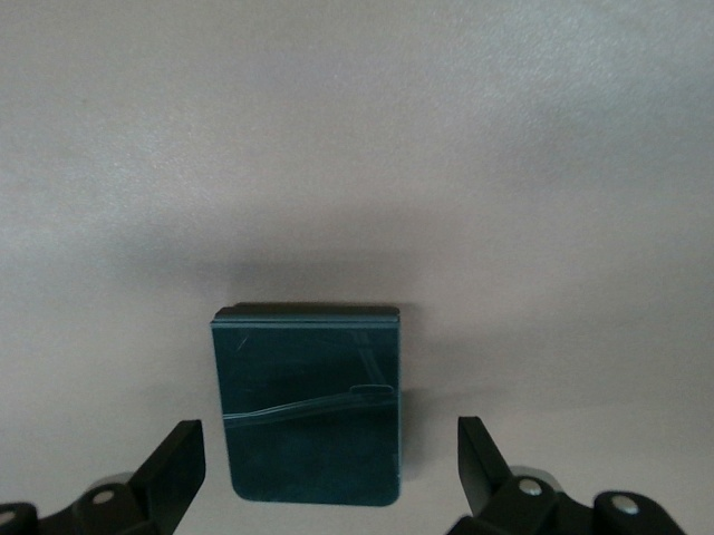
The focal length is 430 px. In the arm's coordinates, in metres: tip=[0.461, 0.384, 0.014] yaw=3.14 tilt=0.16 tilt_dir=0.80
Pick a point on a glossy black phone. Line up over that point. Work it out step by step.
Glossy black phone: at (307, 401)
Spot straight below the gripper: (331, 426)
Gap right in the image ≈ -0.007 m
Gap up in the image ≈ 0.014 m
Image right, in the arm's axes = (cos(yaw), sin(yaw)) = (cos(3.14), sin(3.14)) = (-1.000, 0.002)
Image up, in the arm's axes = (-sin(yaw), cos(yaw)) = (-0.002, -1.000)
Move = gap right × image right + gap up × image up = -0.007 × (-1.000, 0.002) + 0.014 × (-0.002, -1.000) = (0.007, -0.014) m
Target = tip + move = (0.461, 0.384) + (0.007, -0.014) = (0.468, 0.370) m
Distance to move = √(0.007² + (-0.014)²) = 0.016 m
Lined up to begin with (within 0.02 m)? 0.016 < 0.02, so yes
